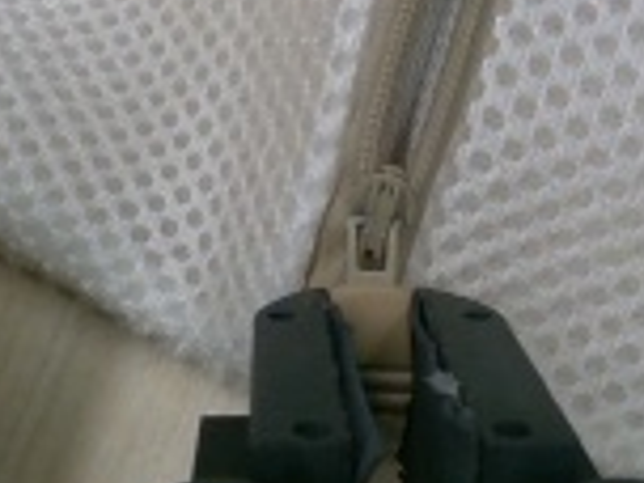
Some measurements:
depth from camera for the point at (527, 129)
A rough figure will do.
108 millimetres

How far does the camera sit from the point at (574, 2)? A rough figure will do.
107 millimetres

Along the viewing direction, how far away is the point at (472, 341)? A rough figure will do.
93 millimetres

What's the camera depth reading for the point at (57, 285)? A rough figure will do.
136 millimetres

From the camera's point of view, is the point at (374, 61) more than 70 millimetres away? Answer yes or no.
yes

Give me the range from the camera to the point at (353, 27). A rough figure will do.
116 millimetres

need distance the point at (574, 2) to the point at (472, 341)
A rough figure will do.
42 millimetres

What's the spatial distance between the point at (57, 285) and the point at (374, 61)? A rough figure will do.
58 millimetres

